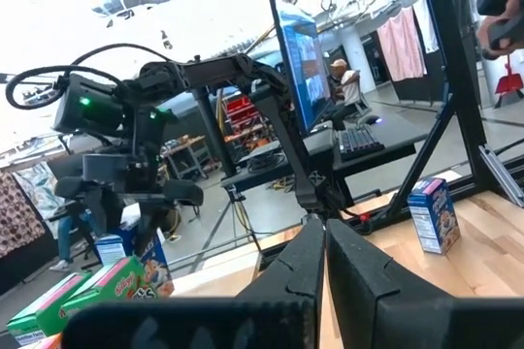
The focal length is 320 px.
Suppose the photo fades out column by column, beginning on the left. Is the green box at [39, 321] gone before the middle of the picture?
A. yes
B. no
A
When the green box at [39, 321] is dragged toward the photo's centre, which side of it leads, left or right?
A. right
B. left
A
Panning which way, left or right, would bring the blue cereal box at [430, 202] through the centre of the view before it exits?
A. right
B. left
A
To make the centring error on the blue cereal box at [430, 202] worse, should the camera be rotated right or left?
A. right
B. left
B
